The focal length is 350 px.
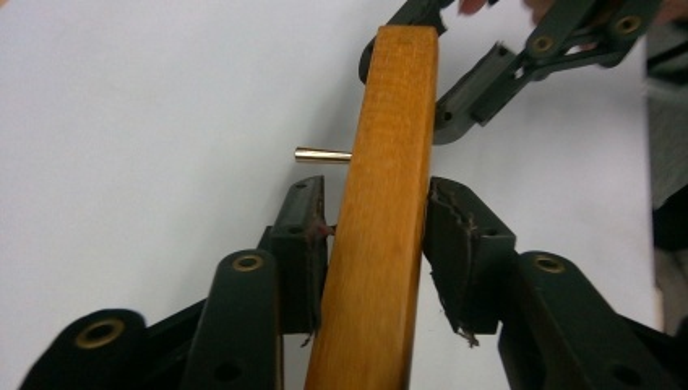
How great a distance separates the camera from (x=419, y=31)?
0.332ft

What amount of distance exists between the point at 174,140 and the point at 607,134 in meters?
0.302

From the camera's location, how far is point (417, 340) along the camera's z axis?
0.187 metres

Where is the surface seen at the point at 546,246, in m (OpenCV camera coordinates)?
(0.122, 0.031, 0.211)

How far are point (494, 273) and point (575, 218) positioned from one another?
18.6 cm

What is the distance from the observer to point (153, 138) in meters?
0.236

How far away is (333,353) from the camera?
0.228 feet

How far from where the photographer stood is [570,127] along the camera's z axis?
0.249 metres

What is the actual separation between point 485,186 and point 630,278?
0.096 m

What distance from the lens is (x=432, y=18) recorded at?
147 mm

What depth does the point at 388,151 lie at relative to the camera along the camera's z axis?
87 mm

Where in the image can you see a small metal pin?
[322,155]

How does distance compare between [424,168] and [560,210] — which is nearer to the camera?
[424,168]

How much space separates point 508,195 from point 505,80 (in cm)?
12.0

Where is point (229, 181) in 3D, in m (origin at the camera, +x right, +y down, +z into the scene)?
(-0.073, -0.009, 0.224)

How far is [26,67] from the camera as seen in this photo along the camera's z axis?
260 mm

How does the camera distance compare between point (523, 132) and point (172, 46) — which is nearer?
point (523, 132)

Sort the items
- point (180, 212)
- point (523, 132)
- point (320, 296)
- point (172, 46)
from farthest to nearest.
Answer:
point (172, 46) > point (523, 132) > point (180, 212) > point (320, 296)
